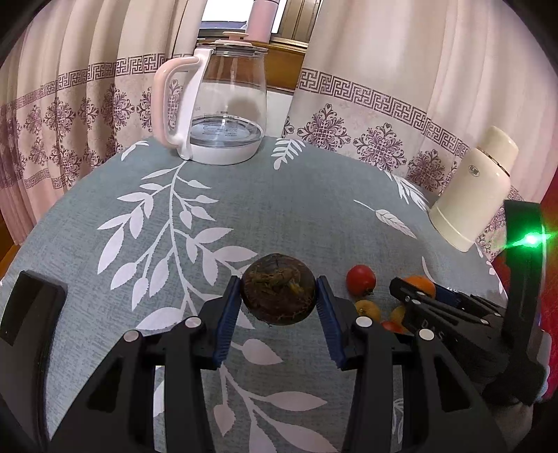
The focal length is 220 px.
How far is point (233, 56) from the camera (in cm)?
21.9
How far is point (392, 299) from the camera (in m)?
0.189
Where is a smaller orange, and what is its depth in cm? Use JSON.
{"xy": [421, 282], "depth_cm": 17.2}
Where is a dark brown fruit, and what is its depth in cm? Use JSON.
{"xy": [278, 286], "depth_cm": 10.5}
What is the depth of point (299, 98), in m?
0.388
